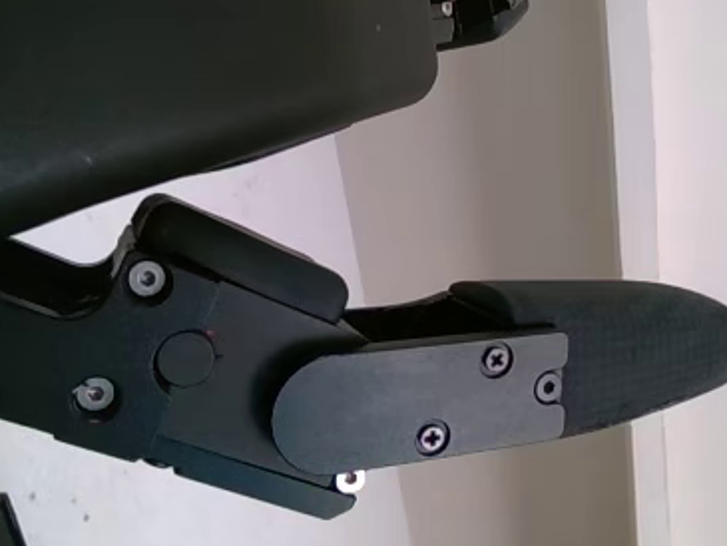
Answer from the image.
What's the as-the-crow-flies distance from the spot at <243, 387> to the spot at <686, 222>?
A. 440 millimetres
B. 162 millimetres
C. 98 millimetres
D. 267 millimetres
A. 440 millimetres

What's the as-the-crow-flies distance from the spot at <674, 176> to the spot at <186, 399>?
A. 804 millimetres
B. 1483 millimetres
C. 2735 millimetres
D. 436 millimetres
D. 436 millimetres

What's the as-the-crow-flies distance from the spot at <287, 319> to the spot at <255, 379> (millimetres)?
7 millimetres

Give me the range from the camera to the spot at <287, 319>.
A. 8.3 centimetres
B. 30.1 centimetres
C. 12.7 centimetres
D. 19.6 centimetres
A. 8.3 centimetres

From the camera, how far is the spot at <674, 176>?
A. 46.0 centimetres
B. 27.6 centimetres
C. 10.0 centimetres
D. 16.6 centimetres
A. 46.0 centimetres

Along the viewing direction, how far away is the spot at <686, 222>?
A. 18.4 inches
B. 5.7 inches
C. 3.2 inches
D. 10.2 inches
A. 18.4 inches

